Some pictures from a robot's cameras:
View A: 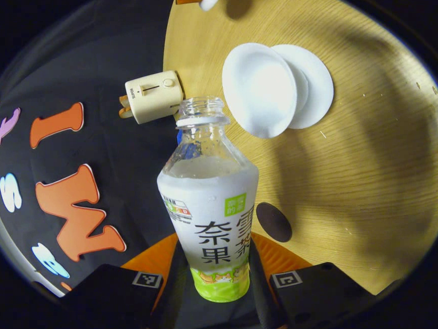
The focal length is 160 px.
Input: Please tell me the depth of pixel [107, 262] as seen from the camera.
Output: Around 39.5 centimetres.
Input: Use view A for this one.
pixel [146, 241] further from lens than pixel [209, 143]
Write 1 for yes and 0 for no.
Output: 1
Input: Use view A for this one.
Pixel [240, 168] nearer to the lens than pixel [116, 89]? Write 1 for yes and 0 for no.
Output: 1
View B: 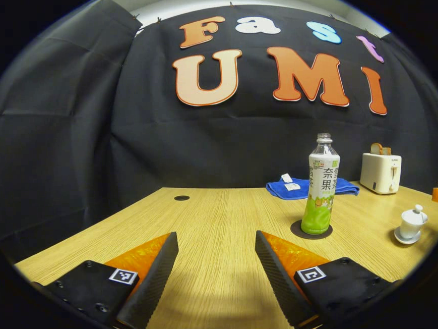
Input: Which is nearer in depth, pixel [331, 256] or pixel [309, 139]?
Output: Pixel [331, 256].
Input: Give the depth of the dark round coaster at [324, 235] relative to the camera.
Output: Around 24.4 centimetres.
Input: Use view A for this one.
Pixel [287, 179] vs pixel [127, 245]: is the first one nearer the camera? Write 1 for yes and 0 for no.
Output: 1
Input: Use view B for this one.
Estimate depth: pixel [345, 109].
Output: Around 52.8 centimetres.
